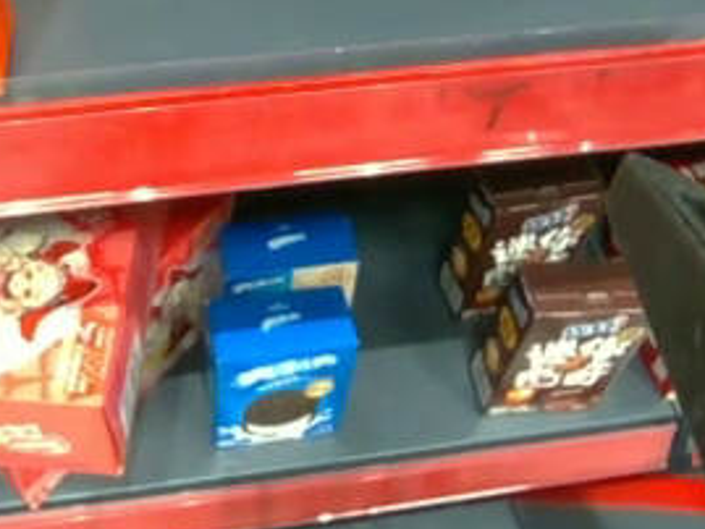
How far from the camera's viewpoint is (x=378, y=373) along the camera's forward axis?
2.368ft

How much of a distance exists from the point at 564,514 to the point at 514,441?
0.49 m

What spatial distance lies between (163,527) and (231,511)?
0.05 m

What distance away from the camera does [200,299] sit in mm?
647

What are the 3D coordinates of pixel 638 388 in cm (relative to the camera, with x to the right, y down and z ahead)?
(22.7, 10.0, 75.0)

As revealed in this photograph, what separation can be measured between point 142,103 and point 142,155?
0.02 m

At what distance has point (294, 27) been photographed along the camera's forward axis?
321mm

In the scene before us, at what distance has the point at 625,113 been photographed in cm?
35.2

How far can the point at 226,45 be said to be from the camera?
0.31 metres

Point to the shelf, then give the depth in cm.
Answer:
(237, 108), 30.4 cm

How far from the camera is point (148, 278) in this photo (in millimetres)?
526

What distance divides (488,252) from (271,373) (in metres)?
0.19

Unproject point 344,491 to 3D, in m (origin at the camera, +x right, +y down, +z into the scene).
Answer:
(-0.009, 0.176, 0.687)

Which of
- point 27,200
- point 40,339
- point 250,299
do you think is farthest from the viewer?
point 250,299

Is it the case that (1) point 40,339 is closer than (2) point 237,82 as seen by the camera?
No

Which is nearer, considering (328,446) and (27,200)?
(27,200)

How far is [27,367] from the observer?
1.393 ft

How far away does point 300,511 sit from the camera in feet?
2.27
